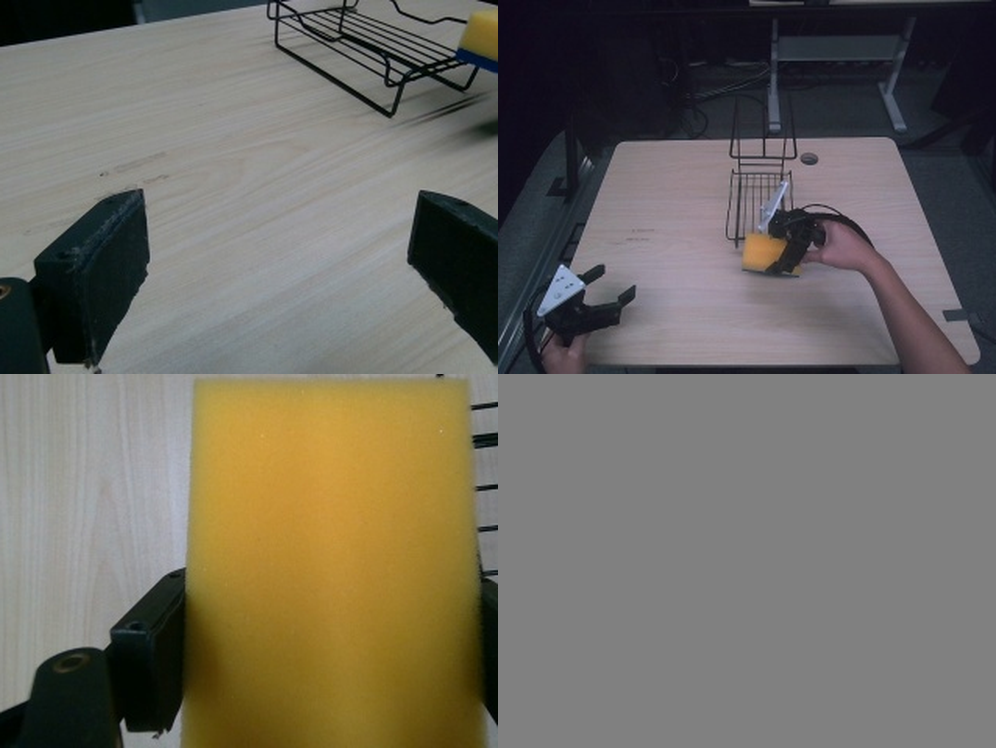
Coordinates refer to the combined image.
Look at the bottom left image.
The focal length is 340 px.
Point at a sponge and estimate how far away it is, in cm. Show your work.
Pixel: (333, 567)
Endpoints: (188, 564), (477, 564)
Span in pixels = 477 - 188 = 289 px
Actual span ≈ 6.5 cm
Distance = focal length · actual span / span in pixels = 340 · 6.5 / 289 = 7.6 cm
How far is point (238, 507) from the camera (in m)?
0.07
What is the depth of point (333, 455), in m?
0.07
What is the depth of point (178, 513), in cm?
18.1
